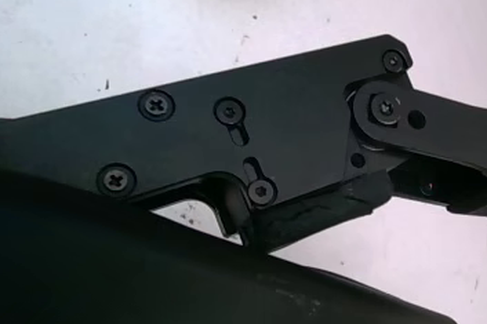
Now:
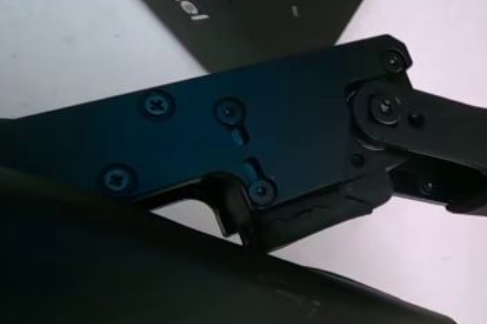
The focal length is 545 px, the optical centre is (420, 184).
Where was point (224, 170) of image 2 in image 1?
on the gripper
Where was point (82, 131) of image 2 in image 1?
on the gripper
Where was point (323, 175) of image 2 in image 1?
on the gripper
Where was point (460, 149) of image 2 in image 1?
on the gripper
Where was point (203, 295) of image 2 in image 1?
on the gripper
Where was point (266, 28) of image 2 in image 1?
out of view
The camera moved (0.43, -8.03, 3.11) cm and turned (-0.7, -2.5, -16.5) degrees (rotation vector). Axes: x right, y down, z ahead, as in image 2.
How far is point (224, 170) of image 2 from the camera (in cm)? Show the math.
In image 1: it moves with the camera, so can't triangulate
Depth ~ 7.5 cm
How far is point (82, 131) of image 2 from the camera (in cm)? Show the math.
In image 1: it moves with the camera, so can't triangulate
Depth ~ 6.8 cm
